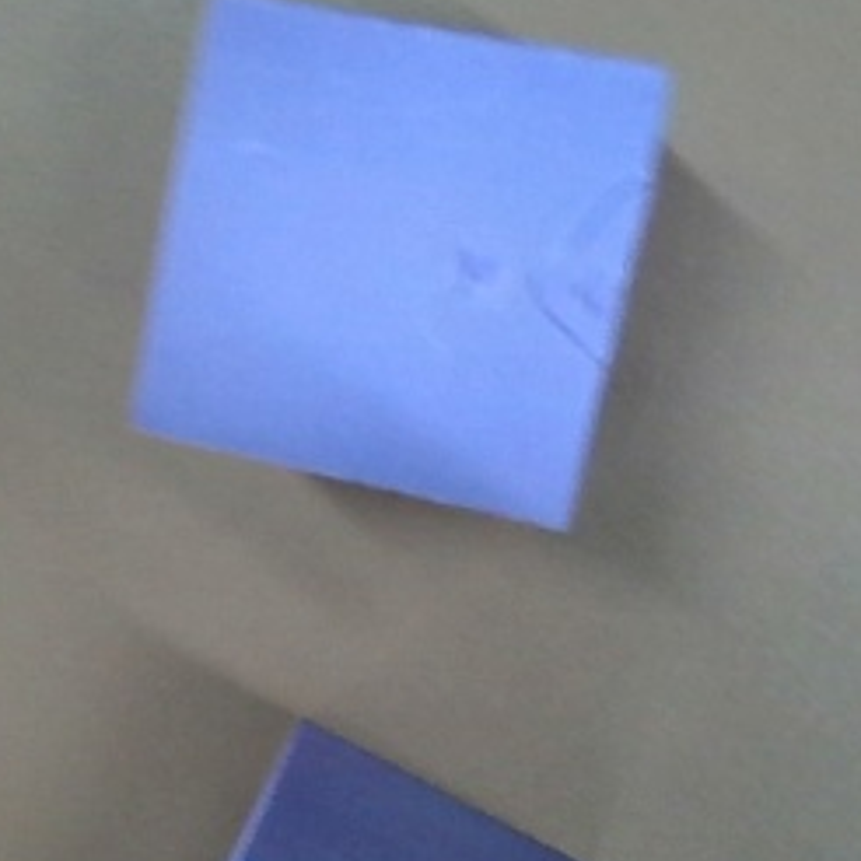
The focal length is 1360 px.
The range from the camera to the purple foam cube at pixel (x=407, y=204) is 0.17 m.
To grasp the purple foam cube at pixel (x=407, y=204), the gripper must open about 0.06 m.
